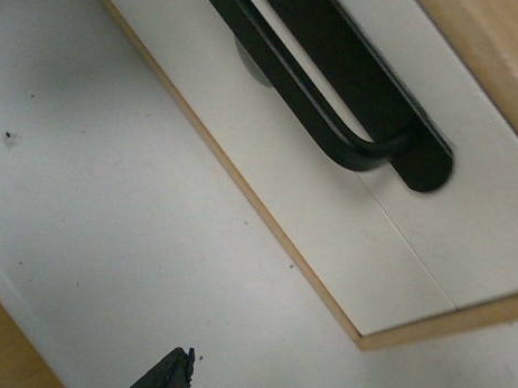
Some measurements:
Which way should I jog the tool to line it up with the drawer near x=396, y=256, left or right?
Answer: right
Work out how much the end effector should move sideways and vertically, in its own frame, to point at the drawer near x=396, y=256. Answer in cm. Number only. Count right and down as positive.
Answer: [3, 5]
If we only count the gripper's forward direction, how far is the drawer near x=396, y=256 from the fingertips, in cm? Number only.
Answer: 12
